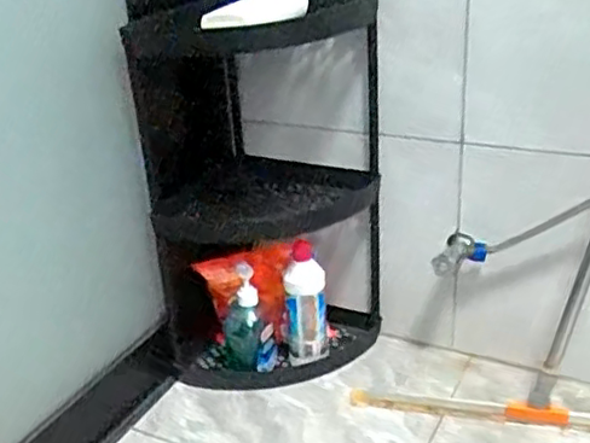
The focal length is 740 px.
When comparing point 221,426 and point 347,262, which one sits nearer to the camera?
point 221,426

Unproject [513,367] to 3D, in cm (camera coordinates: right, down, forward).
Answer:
(33.4, 22.5, 115.1)

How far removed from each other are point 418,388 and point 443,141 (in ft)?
1.200

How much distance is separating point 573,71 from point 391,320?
0.522 meters

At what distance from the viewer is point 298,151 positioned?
118.9 centimetres

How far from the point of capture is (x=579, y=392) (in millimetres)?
1103

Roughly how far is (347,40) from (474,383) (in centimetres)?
53.0

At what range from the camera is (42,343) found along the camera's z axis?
99.5cm

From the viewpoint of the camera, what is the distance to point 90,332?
0.998 metres

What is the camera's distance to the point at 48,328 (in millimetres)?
996

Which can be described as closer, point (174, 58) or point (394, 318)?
point (174, 58)

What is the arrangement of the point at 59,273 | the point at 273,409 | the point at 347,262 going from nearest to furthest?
the point at 59,273 < the point at 273,409 < the point at 347,262

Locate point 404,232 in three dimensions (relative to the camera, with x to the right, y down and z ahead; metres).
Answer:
(0.171, 0.017, 1.174)

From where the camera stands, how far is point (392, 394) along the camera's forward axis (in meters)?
1.109

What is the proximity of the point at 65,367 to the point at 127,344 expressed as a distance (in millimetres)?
90

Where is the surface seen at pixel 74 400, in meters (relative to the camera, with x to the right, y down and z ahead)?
(-0.304, 0.246, 1.001)

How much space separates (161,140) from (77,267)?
274 millimetres

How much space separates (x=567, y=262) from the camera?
1040 mm

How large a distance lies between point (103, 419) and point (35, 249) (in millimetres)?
288

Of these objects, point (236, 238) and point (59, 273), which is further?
point (236, 238)

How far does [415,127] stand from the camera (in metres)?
1.120

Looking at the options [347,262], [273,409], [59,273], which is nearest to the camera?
[59,273]

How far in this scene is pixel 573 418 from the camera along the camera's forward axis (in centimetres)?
103.7
